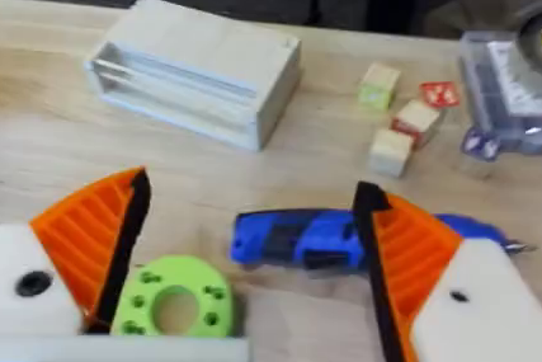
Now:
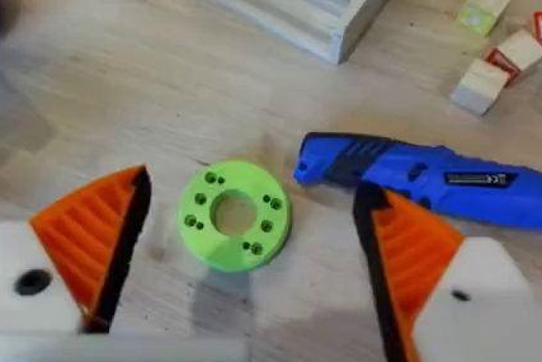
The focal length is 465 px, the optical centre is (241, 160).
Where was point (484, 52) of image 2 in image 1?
[387, 123]
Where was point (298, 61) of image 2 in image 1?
[222, 153]
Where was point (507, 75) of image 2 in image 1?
[411, 138]
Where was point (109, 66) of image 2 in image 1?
[33, 184]
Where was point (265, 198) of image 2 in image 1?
[207, 290]
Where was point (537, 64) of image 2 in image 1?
[435, 126]
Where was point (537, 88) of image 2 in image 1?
[442, 147]
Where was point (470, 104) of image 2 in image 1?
[387, 169]
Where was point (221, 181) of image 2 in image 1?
[158, 279]
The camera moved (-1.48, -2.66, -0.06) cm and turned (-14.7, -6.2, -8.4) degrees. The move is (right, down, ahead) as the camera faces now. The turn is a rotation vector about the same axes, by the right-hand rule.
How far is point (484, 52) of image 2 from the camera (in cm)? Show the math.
Same point in image 1: (387, 123)
Lens distortion: small
Corrected for the turn = (387, 123) rotated by (14.7, 6.2, 8.4) degrees = (467, 22)
Shift in y = 22 − 52 = -30 px
Pixels from centre = 22 − 160 = -138 px
Depth = (focal length × move down − pixels from centre × move ahead) ÷ shift = (465 × (-2.66) − (-138) × (-0.06)) ÷ (-30) = (-1236.9 − 8.28) ÷ (-30) = -1245.18 ÷ (-30) = 41.5 cm
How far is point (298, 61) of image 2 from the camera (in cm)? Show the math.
Same point in image 1: (222, 153)
Lens distortion: small
Corrected for the turn = (222, 153) rotated by (14.7, 6.2, 8.4) degrees = (283, 32)
Shift in y = 32 − 61 = -29 px
Pixels from centre = 32 − 160 = -128 px
Depth = (focal length × move down − pixels from centre × move ahead) ÷ shift = (465 × (-2.66) − (-128) × (-0.06)) ÷ (-29) = (-1236.9 − 7.68) ÷ (-29) = -1244.58 ÷ (-29) = 42.9 cm
